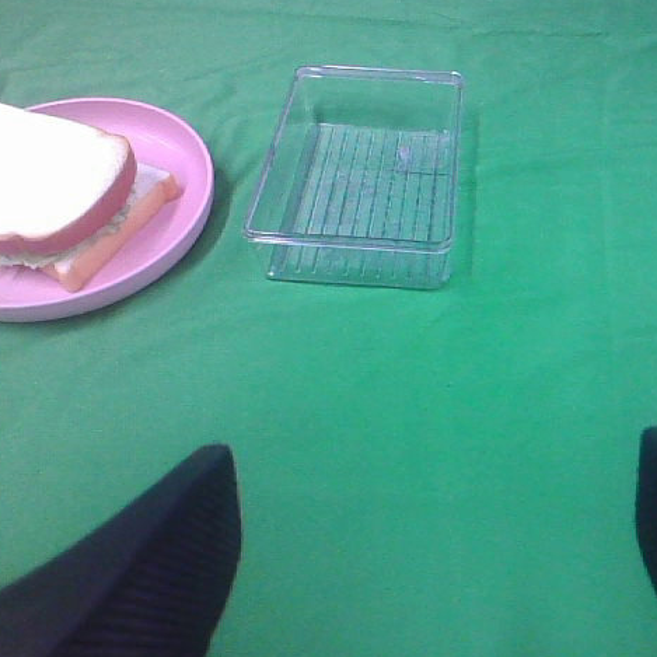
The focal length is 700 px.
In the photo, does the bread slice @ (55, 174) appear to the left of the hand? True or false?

True

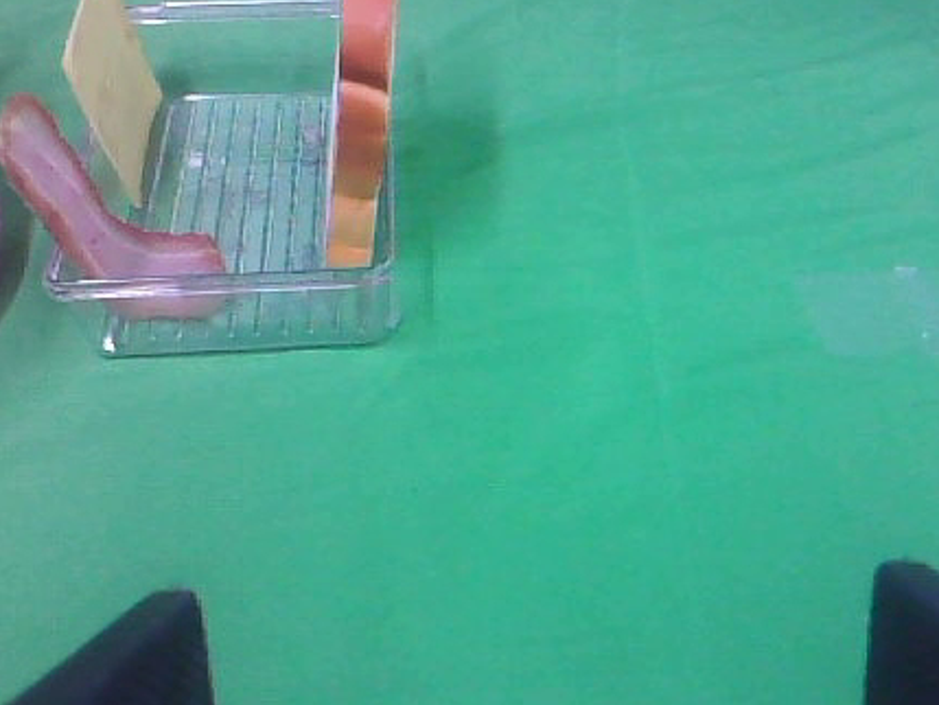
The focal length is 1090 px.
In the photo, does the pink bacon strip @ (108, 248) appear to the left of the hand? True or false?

True

